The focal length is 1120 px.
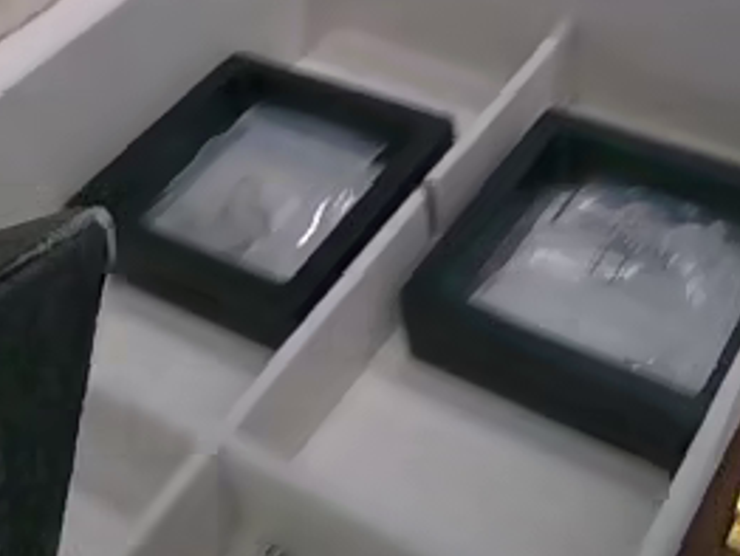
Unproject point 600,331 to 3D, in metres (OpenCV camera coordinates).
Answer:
(0.047, 0.010, 0.229)

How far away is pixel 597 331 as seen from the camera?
229 mm

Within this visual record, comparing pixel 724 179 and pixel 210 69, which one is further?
pixel 210 69

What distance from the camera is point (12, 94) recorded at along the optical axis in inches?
9.48

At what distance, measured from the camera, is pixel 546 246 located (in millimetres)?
247

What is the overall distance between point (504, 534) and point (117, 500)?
0.073 meters

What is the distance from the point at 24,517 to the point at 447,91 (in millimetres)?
225

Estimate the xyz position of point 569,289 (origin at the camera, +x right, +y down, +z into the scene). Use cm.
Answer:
(4.2, 0.2, 23.8)

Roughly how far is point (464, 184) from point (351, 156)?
0.037 metres

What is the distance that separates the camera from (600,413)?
8.49 inches

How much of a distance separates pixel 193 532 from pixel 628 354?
89 mm

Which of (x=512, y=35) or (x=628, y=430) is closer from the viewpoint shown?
(x=628, y=430)

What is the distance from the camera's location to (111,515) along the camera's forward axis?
218mm

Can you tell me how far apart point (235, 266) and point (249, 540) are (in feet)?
0.206

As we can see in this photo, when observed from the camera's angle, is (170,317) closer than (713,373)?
No

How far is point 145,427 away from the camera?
21.5 cm

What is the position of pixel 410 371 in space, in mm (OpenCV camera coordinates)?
(9, 19, 237)

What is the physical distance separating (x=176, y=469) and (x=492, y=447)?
6.0 centimetres

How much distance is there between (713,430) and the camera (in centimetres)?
15.8

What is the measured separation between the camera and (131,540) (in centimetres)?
18.9

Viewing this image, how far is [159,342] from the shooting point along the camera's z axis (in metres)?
0.253
